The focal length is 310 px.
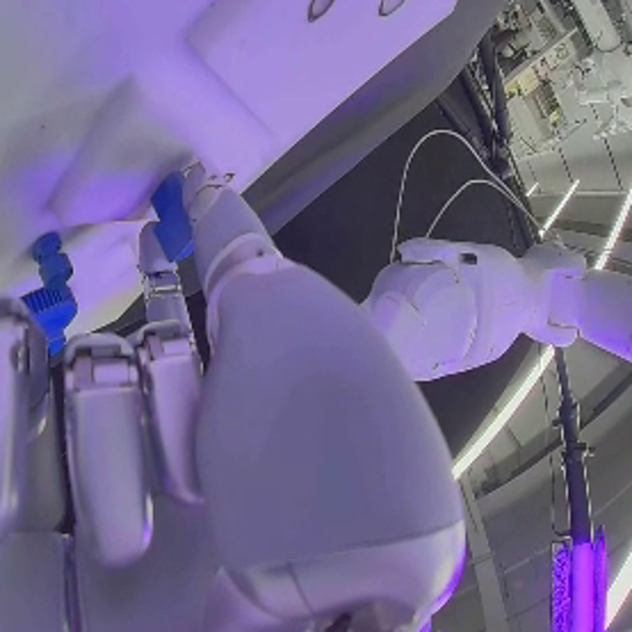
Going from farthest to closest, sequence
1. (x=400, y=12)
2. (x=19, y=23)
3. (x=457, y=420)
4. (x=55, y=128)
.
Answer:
(x=457, y=420) → (x=400, y=12) → (x=55, y=128) → (x=19, y=23)

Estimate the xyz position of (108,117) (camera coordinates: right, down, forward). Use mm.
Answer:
(-52, -43, 61)

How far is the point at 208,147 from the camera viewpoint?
0.115 meters

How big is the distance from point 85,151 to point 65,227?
3.6 centimetres

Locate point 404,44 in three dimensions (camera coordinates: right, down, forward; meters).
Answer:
(0.062, -0.128, 0.160)

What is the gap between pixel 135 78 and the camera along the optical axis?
5.8 centimetres

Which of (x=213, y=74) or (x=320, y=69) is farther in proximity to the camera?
(x=320, y=69)

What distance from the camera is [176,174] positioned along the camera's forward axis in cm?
10.9

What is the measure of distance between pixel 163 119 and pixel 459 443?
139.5 centimetres

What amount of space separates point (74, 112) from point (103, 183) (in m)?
0.035

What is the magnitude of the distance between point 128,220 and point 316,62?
101 mm

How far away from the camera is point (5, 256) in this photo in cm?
6.7

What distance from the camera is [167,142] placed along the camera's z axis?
0.092 m

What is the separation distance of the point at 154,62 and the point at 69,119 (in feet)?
0.079

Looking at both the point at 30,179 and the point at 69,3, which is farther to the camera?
the point at 30,179

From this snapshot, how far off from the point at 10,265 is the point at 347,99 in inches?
8.38

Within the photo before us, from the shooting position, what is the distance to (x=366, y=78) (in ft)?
0.582

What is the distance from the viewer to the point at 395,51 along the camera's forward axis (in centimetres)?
16.2

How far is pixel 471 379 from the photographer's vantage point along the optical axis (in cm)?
117.8

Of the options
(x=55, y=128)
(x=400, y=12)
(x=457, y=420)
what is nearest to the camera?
(x=55, y=128)

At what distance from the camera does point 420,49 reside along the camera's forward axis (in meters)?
0.202

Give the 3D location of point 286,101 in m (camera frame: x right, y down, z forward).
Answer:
(-0.011, -0.081, 0.133)

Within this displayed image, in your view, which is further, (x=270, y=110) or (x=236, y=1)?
(x=270, y=110)
